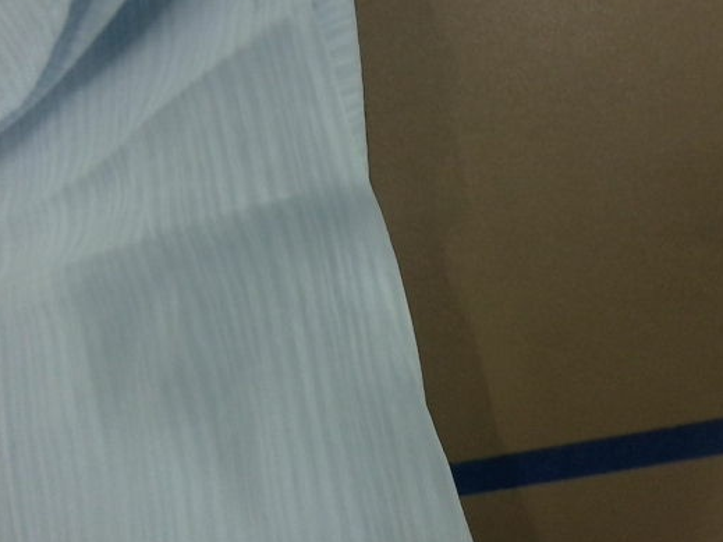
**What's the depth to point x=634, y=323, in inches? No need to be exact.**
7 inches.

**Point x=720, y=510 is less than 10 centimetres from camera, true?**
No.

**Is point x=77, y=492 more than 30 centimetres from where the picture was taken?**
No.

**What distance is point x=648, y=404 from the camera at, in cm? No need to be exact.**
18 centimetres.

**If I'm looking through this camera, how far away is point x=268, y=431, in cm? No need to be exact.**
19 centimetres.

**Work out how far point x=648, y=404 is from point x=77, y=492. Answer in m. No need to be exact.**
0.17 metres.

